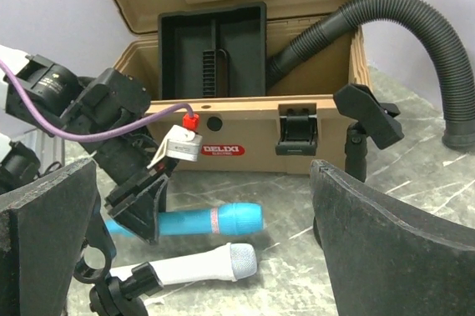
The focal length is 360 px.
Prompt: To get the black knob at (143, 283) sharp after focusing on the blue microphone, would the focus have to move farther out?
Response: no

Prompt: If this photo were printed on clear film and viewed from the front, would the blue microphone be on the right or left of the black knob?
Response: right

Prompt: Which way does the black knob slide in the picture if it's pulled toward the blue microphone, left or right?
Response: right

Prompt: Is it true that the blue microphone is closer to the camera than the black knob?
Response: no

